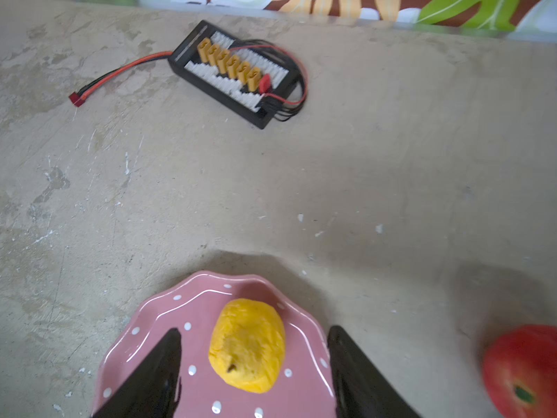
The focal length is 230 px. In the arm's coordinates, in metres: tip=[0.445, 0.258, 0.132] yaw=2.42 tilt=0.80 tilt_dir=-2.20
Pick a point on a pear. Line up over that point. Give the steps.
Pear: at (247, 345)
Going straight down, the gripper lands at: (263, 324)
Offset right in the picture ≈ -0.009 m
Offset up in the picture ≈ -0.011 m
Picture right, in the arm's axes = (cos(yaw), sin(yaw)) = (cos(2.42), sin(2.42)) = (-0.751, 0.661)
Picture up, in the arm's axes = (-sin(yaw), cos(yaw)) = (-0.661, -0.751)
Move = offset right × picture right + offset up × picture up = -0.009 × (-0.751, 0.661) + (-0.011) × (-0.661, -0.751) = (0.014, 0.002) m
Target = tip + move = (0.445, 0.258) + (0.014, 0.002) = (0.459, 0.260) m
Distance to move = √(0.014² + 0.002²) = 0.014 m
Lined up before moving (within 0.02 m)? 0.014 < 0.02, so yes
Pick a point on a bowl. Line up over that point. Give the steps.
Bowl: at (159, 319)
Going straight down, the gripper lands at: (263, 324)
Offset right in the picture ≈ -0.092 m
Offset up in the picture ≈ -0.003 m
Picture right, in the arm's axes = (cos(yaw), sin(yaw)) = (cos(2.42), sin(2.42)) = (-0.751, 0.661)
Picture up, in the arm's axes = (-sin(yaw), cos(yaw)) = (-0.661, -0.751)
Move = offset right × picture right + offset up × picture up = -0.092 × (-0.751, 0.661) + (-0.003) × (-0.661, -0.751) = (0.071, -0.059) m
Target = tip + move = (0.445, 0.258) + (0.071, -0.059) = (0.516, 0.199) m
Distance to move = √(0.071² + (-0.059)²) = 0.092 m
Lined up before moving (within 0.02 m)? 0.092 ≥ 0.02, so no
